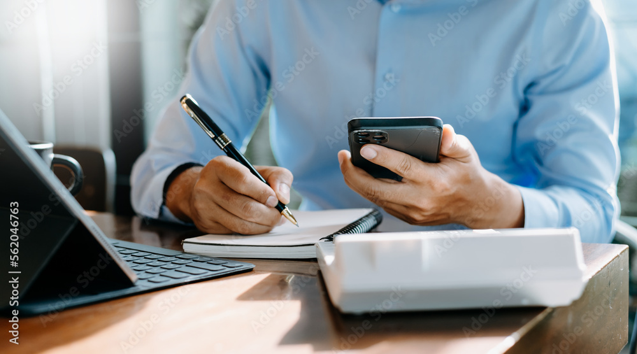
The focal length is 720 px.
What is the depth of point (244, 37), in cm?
83.7
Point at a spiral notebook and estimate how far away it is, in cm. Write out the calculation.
Position in the image: (288, 235)
Endpoints: (185, 251), (380, 218)
Apparent size = √((380 − 185)² + (251 − 218)²) = 198 px
True size ≈ 15.5 cm
Depth = focal length × true size ÷ apparent size = 720 × 15.5 ÷ 198 = 56.4 cm
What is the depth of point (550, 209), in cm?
64.9
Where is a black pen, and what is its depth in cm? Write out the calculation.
Position in the image: (225, 144)
Endpoints: (182, 97), (298, 225)
Apparent size = √((298 − 182)² + (225 − 97)²) = 173 px
True size ≈ 15.1 cm
Depth = focal length × true size ÷ apparent size = 720 × 15.1 ÷ 173 = 62.8 cm
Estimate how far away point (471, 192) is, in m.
0.613
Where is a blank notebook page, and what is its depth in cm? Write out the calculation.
Position in the image: (290, 232)
Endpoints: (185, 242), (371, 210)
Apparent size = √((371 − 185)² + (242 − 210)²) = 189 px
True size ≈ 15.4 cm
Depth = focal length × true size ÷ apparent size = 720 × 15.4 ÷ 189 = 58.7 cm
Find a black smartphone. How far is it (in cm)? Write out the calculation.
Position in the image: (395, 139)
Endpoints: (350, 143), (441, 135)
Apparent size = √((441 − 350)² + (143 − 135)²) = 91 px
True size ≈ 7.0 cm
Depth = focal length × true size ÷ apparent size = 720 × 7.0 ÷ 91 = 55.4 cm
